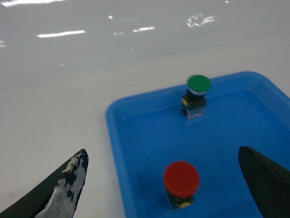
Operator: what depth is the red button at 181,179 at
(Unit: millimetres)
Robot: 194 millimetres
Operator: Determine whether point 198,125 is located at a distance greater than 560 millimetres from the camera. (yes/no)
Robot: no
Operator: Find the distance between the red button at 181,179 and point 11,207. (Unit: millimetres)
Robot: 159 millimetres
Operator: From this vantage point, how far off is point 194,124? (Unit: millimetres)
Robot: 331 millimetres
Operator: the depth at point 11,207? (Unit: millimetres)
Robot: 63 millimetres
Operator: What distance separates point 210,205 from the camera? (Unit: millimetres)
Robot: 243 millimetres
Operator: Please report the distance between the lens and point 275,121. (Unit: millimetres)
Robot: 336 millimetres
